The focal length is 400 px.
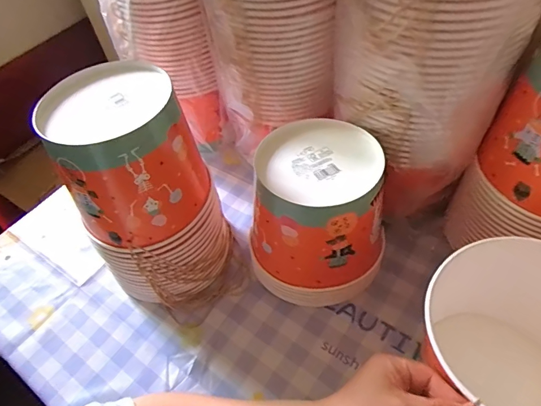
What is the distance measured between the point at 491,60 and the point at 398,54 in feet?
0.25

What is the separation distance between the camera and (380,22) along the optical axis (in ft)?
1.13

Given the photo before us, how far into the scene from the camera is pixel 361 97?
424 mm

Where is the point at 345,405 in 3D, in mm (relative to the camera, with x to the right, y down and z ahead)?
(59, 160, 318)

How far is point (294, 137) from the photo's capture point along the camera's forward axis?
0.45m

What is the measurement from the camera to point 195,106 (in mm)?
589

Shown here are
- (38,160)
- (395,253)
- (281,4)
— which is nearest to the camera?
(281,4)

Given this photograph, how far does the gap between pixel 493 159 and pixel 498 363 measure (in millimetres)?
217

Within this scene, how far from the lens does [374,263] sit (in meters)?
0.48

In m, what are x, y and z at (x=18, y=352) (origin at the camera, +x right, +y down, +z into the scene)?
(-0.315, 0.187, 0.472)

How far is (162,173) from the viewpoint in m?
0.37

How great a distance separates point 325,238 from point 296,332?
0.14m

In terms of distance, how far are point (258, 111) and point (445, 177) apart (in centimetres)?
23.3

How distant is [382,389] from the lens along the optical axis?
1.049 feet

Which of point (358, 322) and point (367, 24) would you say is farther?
point (358, 322)

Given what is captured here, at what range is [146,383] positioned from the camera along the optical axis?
17.60 inches

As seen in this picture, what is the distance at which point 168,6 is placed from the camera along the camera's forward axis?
0.48m

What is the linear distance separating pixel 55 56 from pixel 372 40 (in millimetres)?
928

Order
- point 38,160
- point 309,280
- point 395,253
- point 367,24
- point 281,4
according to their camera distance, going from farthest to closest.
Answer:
point 38,160 > point 395,253 > point 309,280 > point 281,4 > point 367,24

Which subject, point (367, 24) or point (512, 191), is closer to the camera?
point (367, 24)

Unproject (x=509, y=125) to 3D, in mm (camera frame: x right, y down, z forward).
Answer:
(232, -76, 406)

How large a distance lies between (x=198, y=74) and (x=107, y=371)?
15.87 inches
